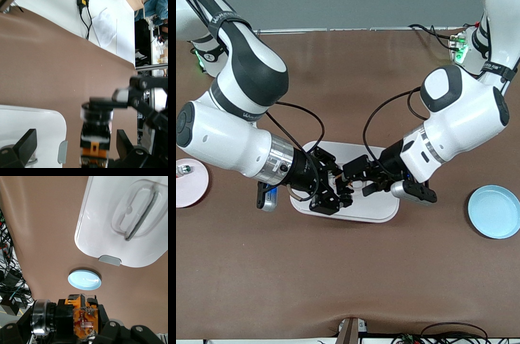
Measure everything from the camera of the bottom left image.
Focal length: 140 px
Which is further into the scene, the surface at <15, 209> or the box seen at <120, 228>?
The surface at <15, 209>.
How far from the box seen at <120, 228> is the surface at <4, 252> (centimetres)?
58.4 centimetres.
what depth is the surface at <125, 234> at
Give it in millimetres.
325 millimetres.
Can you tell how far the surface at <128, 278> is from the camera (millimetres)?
708 millimetres.
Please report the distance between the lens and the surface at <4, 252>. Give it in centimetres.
64.9 centimetres.
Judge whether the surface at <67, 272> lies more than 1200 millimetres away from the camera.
Nope.
